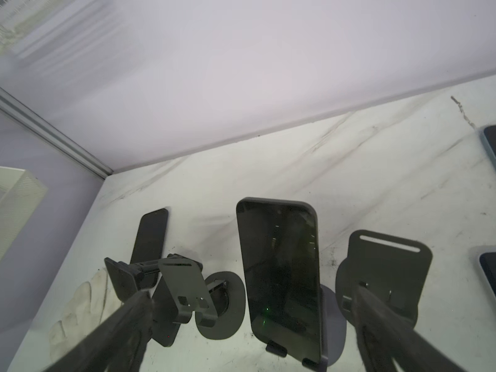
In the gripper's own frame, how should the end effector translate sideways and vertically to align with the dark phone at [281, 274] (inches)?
The gripper should go 1.1 in right and 2.4 in down.
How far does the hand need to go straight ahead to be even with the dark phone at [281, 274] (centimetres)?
I'd say 6.6 cm.
